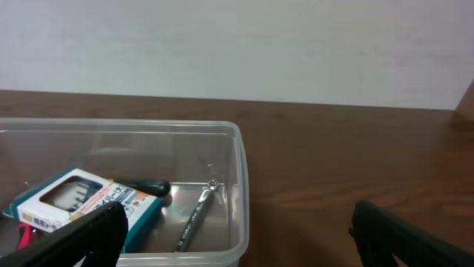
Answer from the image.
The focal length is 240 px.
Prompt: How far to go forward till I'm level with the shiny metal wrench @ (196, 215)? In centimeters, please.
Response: around 15.8 centimeters

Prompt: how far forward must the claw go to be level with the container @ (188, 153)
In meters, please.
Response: around 0.207 meters

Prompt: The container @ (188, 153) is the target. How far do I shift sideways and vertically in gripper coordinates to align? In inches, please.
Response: left by 2.5 inches, then down by 3.4 inches

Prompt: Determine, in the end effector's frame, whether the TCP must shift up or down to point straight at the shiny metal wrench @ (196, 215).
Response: down

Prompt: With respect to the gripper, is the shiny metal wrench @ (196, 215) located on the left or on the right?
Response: left

